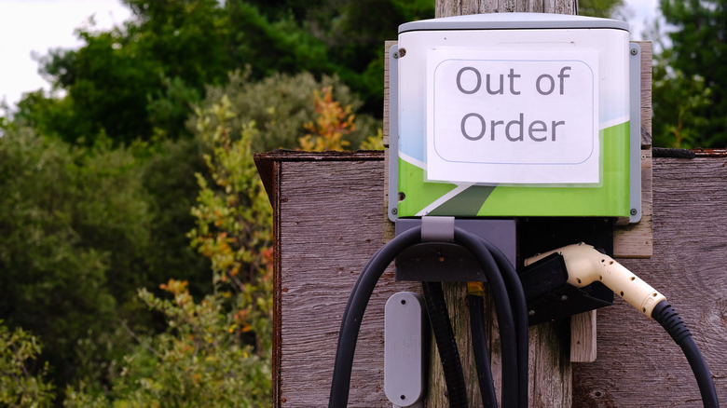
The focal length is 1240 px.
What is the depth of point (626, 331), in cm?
239.6
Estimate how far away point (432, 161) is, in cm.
198.3
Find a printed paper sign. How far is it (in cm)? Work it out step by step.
Location: (514, 117)
Opposite edges: (428, 114), (597, 119)
Size in pixels = √((597 - 428)² + (119 - 114)²) = 169 px
Real size ≈ 27.1 cm
Depth = focal length × real size / size in pixels = 1240 × 27.1 / 169 = 198.8 cm
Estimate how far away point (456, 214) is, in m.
1.98
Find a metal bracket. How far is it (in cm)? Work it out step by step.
Location: (450, 252)
Opposite edges: (396, 259), (514, 236)
Size in pixels = √((514 - 396)² + (259 - 236)²) = 120 px
Real size ≈ 19.2 cm
Depth = focal length × real size / size in pixels = 1240 × 19.2 / 120 = 198.4 cm
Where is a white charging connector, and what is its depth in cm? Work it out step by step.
Location: (605, 274)
Opposite edges: (530, 257), (661, 300)
Size in pixels = √((661 - 530)² + (300 - 257)²) = 138 px
Real size ≈ 21.9 cm
Depth = focal length × real size / size in pixels = 1240 × 21.9 / 138 = 196.8 cm
